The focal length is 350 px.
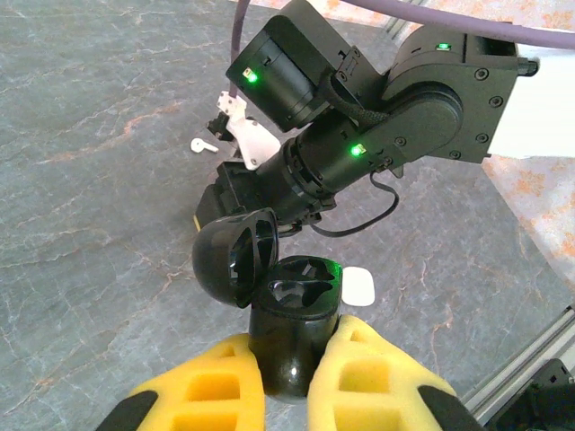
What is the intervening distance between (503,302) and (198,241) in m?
0.593

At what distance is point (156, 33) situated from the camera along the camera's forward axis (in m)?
0.497

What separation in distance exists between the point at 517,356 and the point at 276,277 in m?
0.554

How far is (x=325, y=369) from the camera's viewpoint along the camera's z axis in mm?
66

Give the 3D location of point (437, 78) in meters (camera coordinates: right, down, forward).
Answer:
(0.081, -0.073, 0.185)

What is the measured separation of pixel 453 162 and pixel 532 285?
25.3cm

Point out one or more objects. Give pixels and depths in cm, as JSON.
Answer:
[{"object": "white earbud", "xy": [202, 144], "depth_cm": 42.8}, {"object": "white case", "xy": [358, 287], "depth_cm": 40.9}, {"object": "glossy black charging case", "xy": [292, 346], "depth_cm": 7.5}]

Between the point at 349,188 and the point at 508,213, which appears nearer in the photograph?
the point at 349,188

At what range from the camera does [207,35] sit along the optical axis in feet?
1.788

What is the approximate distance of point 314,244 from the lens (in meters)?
0.436

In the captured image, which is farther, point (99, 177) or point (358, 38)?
point (358, 38)

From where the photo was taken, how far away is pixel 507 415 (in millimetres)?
434

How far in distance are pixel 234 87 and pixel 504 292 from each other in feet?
1.696

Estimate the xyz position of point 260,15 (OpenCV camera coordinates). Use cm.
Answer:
(-4.2, -36.4, 63.6)

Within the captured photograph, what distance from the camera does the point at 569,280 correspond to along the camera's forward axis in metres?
0.675

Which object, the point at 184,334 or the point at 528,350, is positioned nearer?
the point at 184,334

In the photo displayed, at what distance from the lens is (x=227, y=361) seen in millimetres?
74

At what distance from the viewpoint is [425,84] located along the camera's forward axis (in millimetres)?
192
